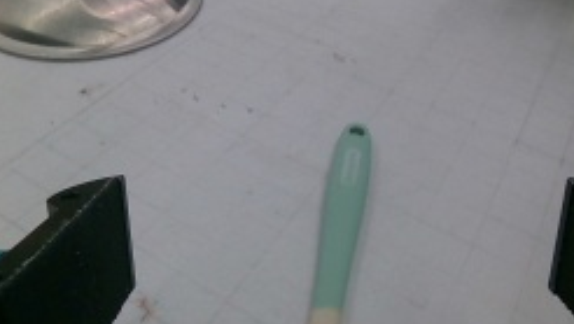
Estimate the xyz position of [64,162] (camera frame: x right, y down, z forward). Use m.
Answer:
(-0.103, 0.000, 0.234)

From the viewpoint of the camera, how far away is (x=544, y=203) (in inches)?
9.21

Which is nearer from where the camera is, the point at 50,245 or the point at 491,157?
the point at 50,245

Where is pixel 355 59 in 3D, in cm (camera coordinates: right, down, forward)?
(4.2, -6.2, 30.9)

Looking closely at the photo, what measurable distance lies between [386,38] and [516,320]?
0.199 metres

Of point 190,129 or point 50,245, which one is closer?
point 50,245

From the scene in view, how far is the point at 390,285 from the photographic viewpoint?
0.649 feet

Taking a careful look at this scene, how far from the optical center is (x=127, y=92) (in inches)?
10.78

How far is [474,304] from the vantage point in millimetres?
194

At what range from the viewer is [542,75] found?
0.309m

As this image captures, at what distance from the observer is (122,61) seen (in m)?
0.293

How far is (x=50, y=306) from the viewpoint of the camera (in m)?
0.070

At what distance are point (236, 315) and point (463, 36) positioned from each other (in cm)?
24.7

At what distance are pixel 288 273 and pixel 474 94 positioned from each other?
16.4 centimetres

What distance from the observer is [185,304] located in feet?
0.612

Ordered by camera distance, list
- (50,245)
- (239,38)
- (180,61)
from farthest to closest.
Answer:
1. (239,38)
2. (180,61)
3. (50,245)

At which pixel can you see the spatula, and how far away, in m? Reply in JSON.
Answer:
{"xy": [341, 236], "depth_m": 0.212}

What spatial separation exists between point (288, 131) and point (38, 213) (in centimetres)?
12.0
